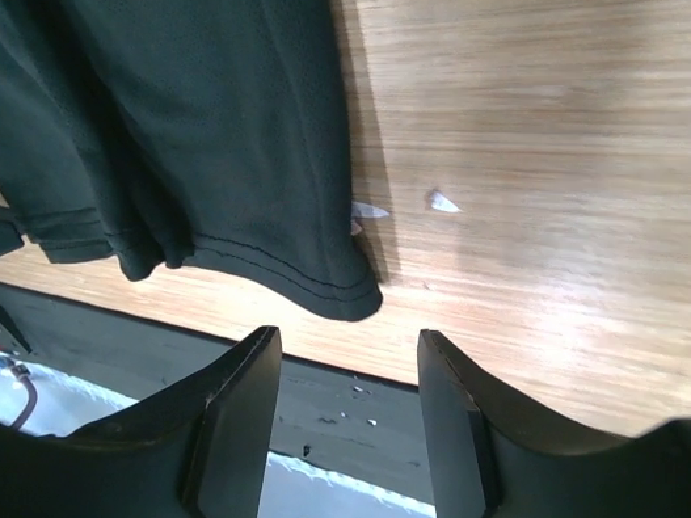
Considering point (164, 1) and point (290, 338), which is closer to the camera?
point (164, 1)

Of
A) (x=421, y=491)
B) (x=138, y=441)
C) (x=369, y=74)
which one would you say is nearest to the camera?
(x=138, y=441)

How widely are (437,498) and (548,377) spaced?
0.293 ft

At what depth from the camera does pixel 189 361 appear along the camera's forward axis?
31.2 cm

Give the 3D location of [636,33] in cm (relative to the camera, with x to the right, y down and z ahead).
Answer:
(5.9, -4.6, 10.3)

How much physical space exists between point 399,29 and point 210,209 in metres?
0.105

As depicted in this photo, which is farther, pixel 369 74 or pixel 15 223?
pixel 15 223

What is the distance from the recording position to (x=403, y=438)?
0.259 m

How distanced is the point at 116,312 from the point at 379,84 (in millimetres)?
251

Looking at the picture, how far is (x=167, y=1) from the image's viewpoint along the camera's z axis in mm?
144

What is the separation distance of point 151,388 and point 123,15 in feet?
0.934

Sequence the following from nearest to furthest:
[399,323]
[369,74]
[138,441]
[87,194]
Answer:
[138,441], [369,74], [399,323], [87,194]

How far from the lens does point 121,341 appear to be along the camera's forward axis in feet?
1.116

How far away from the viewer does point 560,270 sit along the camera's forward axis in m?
0.151

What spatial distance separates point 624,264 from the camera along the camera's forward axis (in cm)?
13.9

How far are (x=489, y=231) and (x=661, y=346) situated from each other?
63 mm

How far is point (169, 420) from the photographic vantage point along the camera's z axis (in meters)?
0.077

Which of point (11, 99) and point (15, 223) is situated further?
point (15, 223)

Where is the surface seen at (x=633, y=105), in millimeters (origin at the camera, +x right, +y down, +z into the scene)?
(64, -34, 112)

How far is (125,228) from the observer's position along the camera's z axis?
19.0cm

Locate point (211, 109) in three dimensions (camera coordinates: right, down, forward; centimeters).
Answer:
(-4.2, -4.7, 16.5)

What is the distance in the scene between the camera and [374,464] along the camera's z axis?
29.6 centimetres

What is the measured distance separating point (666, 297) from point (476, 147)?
68mm
